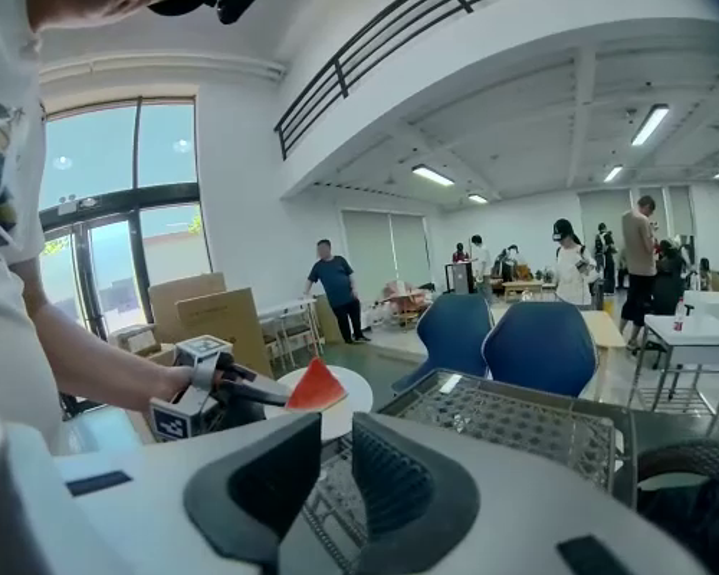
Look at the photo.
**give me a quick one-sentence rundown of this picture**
A bright room with people, tables and blue chairs in the background, with a red watermelon-like wedge by a hand-held gripper on the left and dark gripper jaws up front.

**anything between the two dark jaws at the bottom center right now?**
No, those jaws are open and empty.

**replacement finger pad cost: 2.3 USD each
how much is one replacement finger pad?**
2.3 USD

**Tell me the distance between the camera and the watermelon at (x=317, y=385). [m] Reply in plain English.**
The watermelon at (x=317, y=385) has a depth from the camera of 0.26 m.

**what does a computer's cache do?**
It keeps frequently used data close at hand so it can be accessed faster.

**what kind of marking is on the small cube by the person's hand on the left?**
black-and-white square tag pattern

